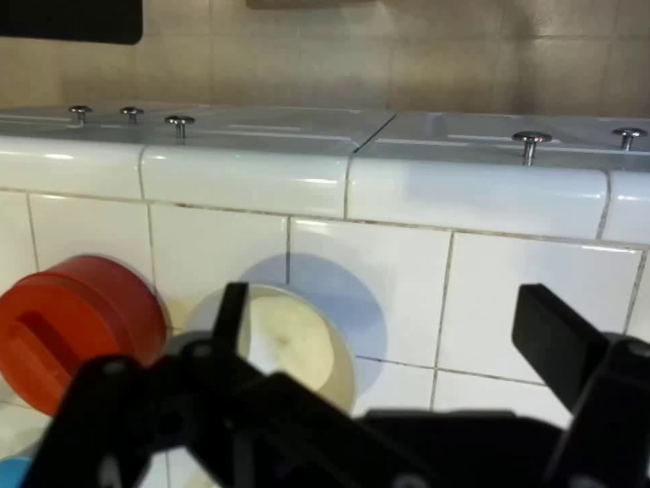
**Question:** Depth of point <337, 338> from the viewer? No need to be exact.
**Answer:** 0.3 m

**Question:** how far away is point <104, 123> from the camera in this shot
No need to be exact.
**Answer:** 0.5 m

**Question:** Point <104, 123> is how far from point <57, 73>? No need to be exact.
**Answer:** 1.1 m

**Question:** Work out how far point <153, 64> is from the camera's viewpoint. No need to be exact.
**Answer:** 1.3 m

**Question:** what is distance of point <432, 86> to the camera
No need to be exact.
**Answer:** 1.2 m

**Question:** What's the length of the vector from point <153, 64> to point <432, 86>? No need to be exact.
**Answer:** 0.7 m

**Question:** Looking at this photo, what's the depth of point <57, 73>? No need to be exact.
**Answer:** 1.4 m

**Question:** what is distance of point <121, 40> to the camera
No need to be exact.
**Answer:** 1.4 m

